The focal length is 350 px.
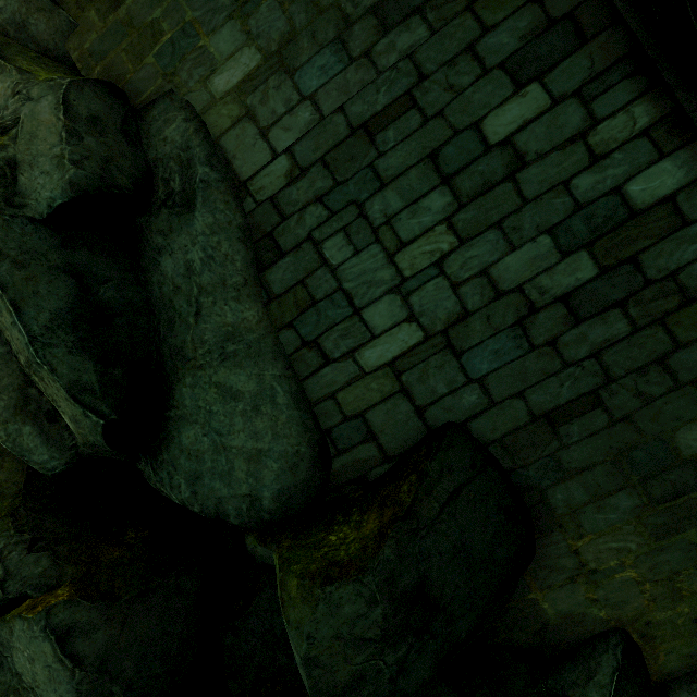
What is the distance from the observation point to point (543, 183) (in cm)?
465

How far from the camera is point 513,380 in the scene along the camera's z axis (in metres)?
4.89

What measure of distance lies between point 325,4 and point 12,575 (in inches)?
394

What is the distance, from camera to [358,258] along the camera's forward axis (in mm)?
5180

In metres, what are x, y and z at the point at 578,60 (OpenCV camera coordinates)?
(2.96, -3.70, 4.47)

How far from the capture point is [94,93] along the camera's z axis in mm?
5234

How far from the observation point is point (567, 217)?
4625 mm

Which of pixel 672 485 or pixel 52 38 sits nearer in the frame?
pixel 672 485

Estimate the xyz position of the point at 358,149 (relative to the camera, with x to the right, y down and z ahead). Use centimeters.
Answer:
(15, -289, 507)

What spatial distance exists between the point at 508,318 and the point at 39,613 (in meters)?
8.05

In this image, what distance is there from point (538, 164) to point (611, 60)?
1455 mm

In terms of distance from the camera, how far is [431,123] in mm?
4855

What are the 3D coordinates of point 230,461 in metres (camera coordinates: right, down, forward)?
(-1.82, 1.73, 5.36)

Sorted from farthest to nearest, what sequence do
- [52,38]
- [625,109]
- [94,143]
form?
[52,38] → [94,143] → [625,109]

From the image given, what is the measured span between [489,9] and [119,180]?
18.6ft

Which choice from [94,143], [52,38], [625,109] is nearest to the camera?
[625,109]

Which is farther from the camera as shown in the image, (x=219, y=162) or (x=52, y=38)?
(x=52, y=38)

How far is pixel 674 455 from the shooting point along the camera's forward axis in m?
4.59

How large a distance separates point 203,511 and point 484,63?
7569 mm

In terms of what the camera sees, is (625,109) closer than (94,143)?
Yes

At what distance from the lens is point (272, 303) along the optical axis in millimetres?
5484

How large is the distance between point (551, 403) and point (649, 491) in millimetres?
1696

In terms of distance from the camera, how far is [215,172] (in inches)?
214
